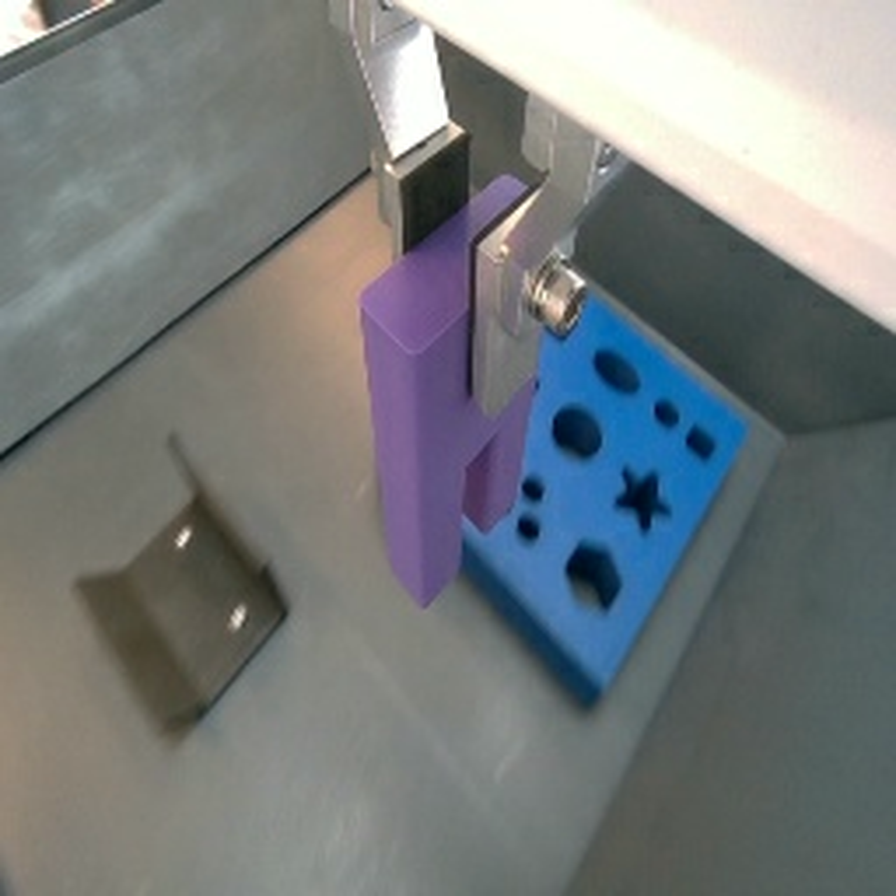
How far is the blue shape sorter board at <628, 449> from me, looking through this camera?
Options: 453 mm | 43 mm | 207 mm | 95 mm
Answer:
453 mm
